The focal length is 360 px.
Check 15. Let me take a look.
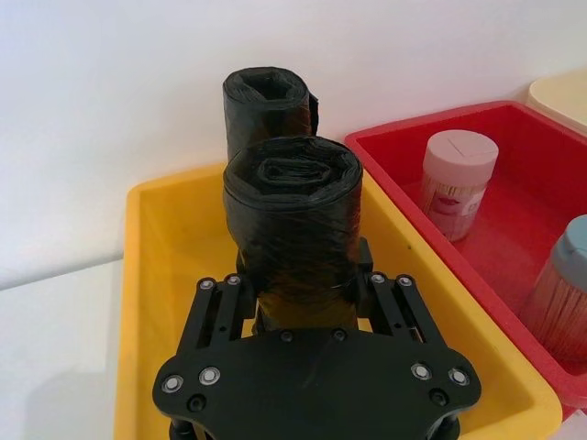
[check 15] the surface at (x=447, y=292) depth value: 19 cm
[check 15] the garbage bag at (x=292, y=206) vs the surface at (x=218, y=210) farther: the surface at (x=218, y=210)
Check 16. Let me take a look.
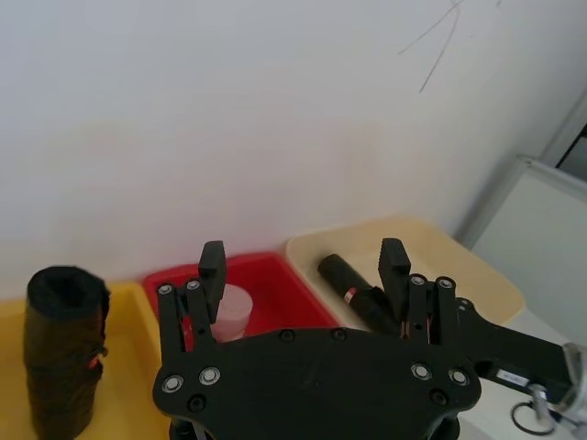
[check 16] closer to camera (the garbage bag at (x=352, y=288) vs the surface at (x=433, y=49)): the surface at (x=433, y=49)
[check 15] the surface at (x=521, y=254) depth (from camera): 30 cm
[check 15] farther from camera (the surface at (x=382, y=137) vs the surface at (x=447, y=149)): the surface at (x=382, y=137)
